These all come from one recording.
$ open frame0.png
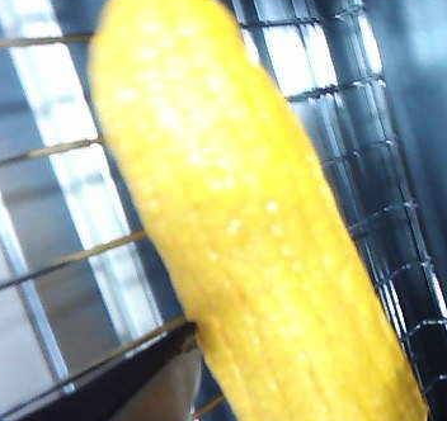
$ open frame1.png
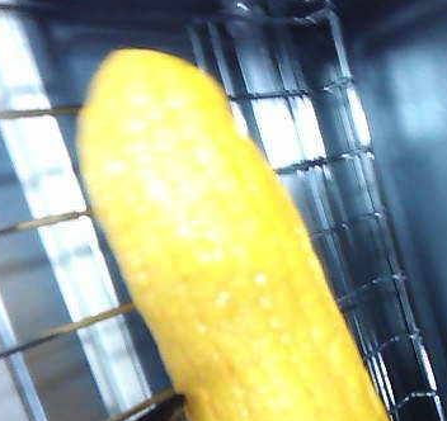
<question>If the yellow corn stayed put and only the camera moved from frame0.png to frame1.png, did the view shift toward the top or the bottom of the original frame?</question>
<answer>the top</answer>
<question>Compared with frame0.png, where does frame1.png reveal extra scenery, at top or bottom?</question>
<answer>top</answer>
